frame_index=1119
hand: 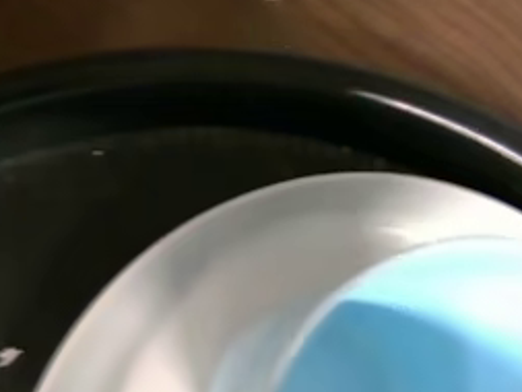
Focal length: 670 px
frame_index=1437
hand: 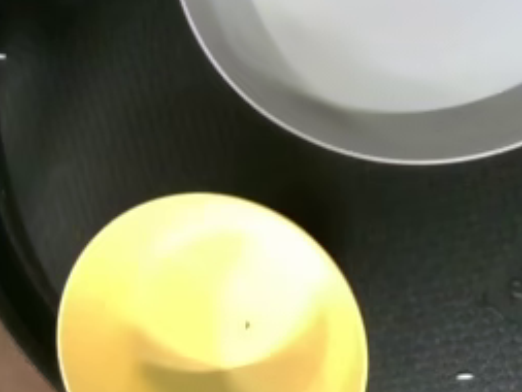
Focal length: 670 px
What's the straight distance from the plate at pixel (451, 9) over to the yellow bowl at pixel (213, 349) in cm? approximately 16.5 centimeters
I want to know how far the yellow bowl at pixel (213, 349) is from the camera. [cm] approximately 29.1 centimeters
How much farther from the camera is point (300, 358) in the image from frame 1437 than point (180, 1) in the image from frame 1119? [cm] 8.0 centimeters
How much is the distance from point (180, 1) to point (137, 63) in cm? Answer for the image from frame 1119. approximately 3.6 centimeters
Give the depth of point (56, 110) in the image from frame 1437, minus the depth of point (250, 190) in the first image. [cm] 10.9 centimeters
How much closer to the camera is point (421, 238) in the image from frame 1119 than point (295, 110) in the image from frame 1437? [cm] 8.1 centimeters
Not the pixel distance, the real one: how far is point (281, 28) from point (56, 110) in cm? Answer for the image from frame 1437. approximately 10.6 centimeters
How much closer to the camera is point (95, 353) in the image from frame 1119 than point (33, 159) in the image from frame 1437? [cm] 14.2 centimeters
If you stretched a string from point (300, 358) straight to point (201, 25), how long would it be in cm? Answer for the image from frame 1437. approximately 14.1 centimeters
